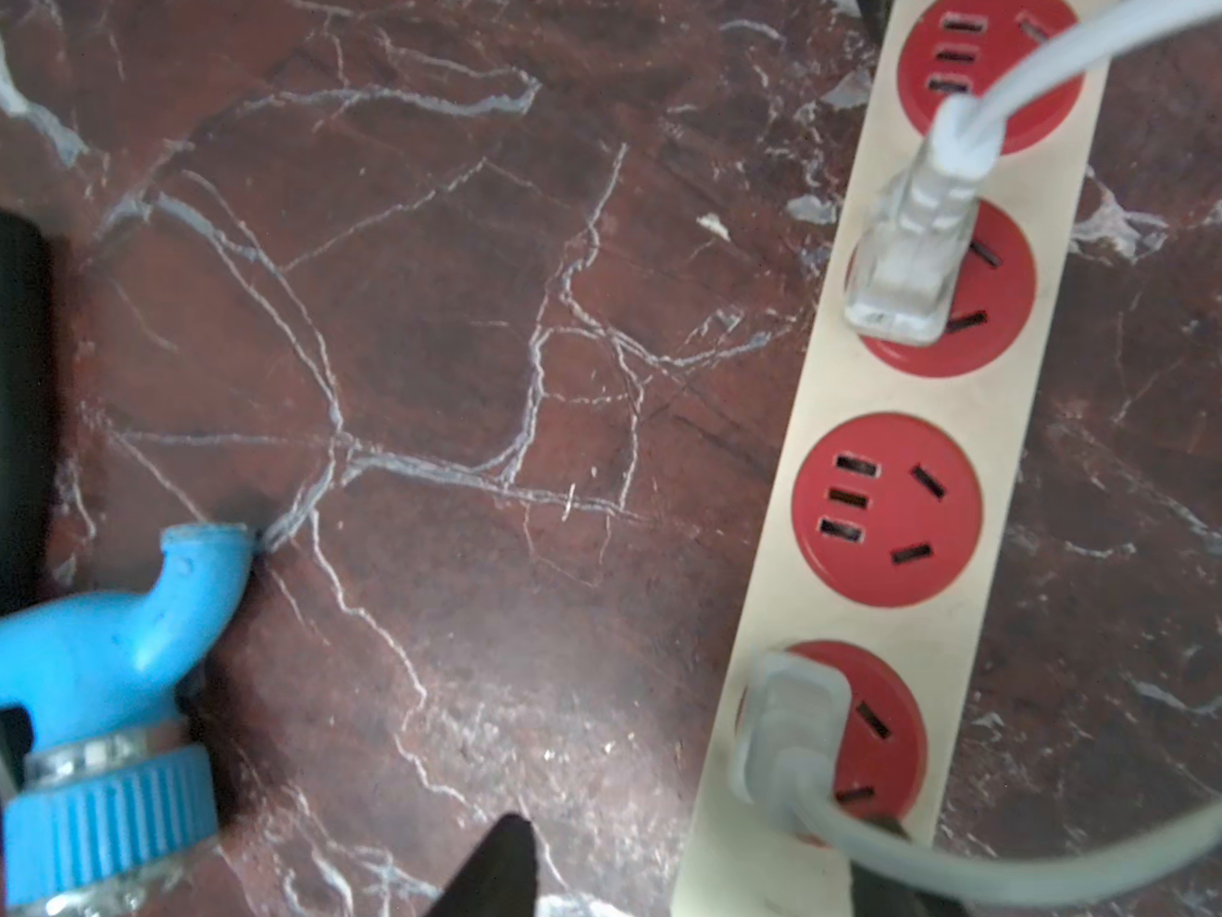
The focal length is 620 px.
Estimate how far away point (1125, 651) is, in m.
0.147
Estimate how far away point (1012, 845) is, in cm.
14.7
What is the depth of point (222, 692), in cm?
17.5
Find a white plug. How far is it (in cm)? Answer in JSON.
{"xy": [926, 214], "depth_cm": 10.1}
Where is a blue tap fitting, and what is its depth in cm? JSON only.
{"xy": [93, 658], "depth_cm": 15.1}
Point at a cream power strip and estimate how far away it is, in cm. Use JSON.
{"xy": [889, 500], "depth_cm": 12.6}
